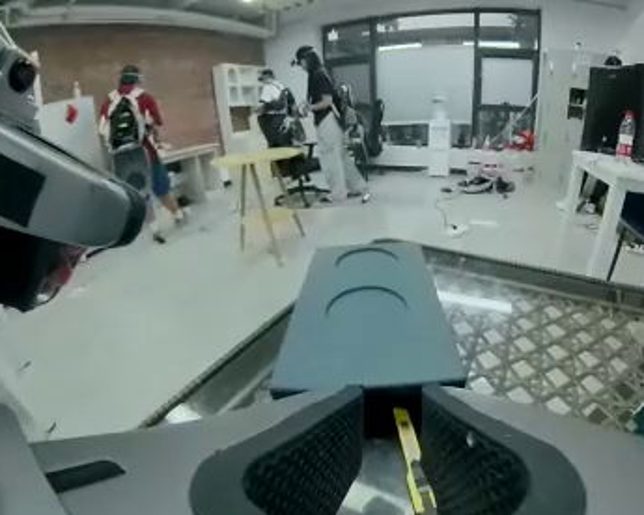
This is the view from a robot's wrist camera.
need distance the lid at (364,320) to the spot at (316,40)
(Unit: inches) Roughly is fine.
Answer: About 207in.
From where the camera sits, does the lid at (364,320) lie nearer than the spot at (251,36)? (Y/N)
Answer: Y
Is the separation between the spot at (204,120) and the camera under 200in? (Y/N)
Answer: Y
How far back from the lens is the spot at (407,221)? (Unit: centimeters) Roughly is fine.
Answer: Roughly 237cm.
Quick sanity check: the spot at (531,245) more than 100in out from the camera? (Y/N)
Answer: N
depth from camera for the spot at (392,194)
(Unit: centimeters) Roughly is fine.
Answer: Maybe 309cm.
